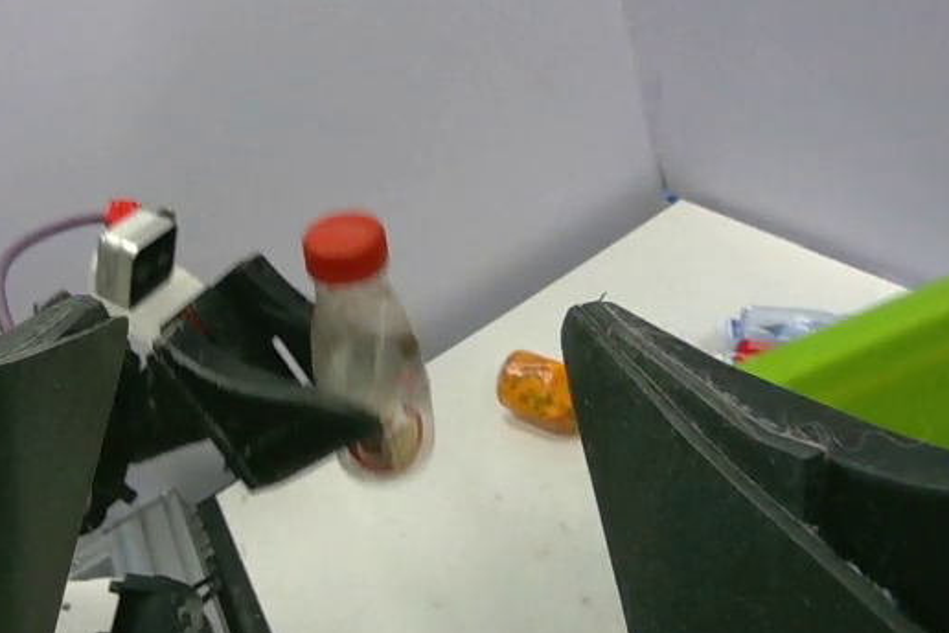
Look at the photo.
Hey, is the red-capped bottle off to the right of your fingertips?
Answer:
Yes.
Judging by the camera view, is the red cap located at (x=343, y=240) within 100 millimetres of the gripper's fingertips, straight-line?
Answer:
No.
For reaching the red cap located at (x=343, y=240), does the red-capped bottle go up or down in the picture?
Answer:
Up.
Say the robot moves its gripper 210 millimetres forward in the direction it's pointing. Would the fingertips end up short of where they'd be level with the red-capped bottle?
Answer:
No.
